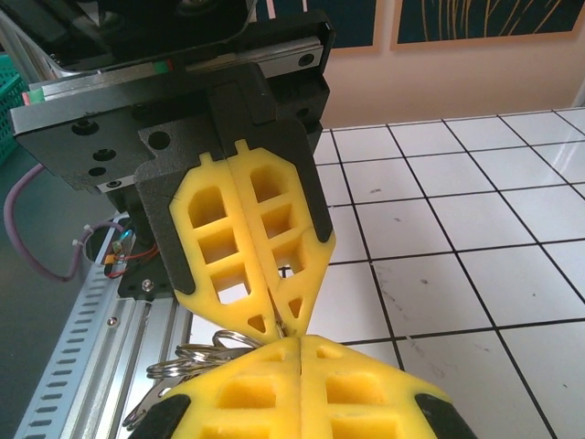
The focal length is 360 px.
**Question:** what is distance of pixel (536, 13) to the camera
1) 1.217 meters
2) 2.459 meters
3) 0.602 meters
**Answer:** 3

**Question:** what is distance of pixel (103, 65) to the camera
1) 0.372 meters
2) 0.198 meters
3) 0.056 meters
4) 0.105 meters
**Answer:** 4

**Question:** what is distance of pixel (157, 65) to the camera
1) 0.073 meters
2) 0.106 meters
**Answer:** 2

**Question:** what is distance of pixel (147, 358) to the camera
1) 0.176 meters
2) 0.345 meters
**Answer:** 2

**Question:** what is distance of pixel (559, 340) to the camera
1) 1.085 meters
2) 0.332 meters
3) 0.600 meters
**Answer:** 2

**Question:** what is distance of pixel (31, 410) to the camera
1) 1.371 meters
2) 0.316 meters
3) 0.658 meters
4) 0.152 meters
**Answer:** 2

